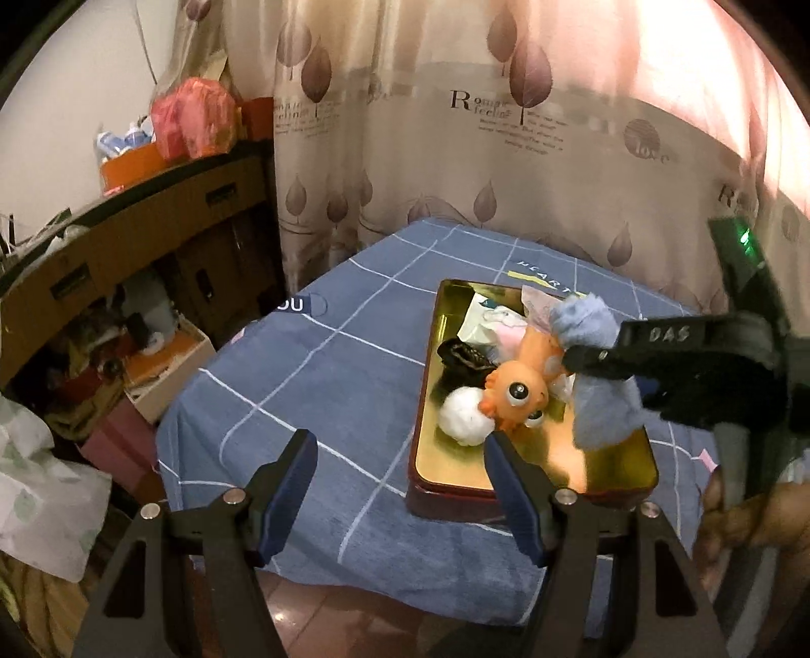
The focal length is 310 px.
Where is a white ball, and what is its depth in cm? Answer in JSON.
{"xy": [463, 418], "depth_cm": 21.4}
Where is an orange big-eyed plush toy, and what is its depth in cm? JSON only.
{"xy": [517, 393], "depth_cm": 20.3}
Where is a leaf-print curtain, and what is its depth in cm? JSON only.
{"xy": [456, 127], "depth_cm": 48.2}
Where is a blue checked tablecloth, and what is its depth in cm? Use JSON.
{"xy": [324, 380], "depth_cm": 27.5}
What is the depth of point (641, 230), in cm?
42.1
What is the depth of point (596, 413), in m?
0.172
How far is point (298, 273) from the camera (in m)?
0.740
